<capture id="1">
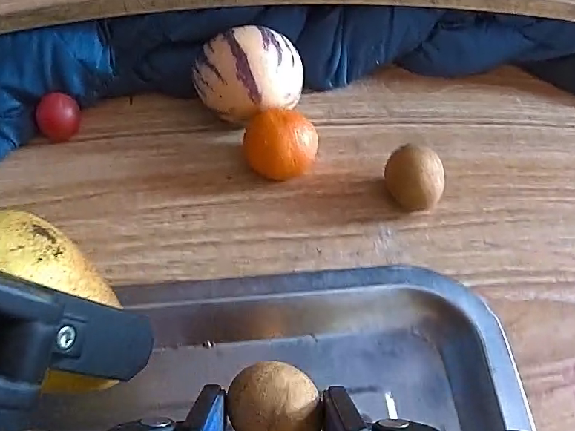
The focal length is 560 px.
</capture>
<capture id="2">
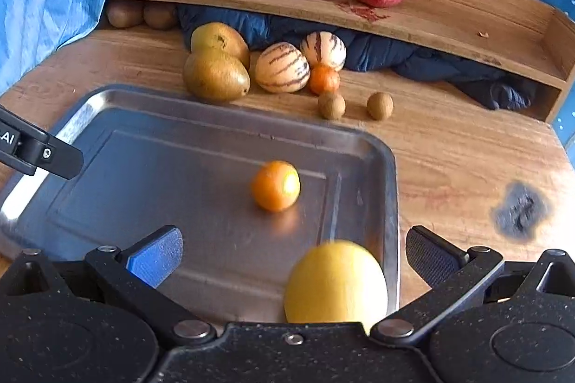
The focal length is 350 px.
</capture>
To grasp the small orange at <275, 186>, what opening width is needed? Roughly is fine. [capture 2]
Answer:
3 cm.
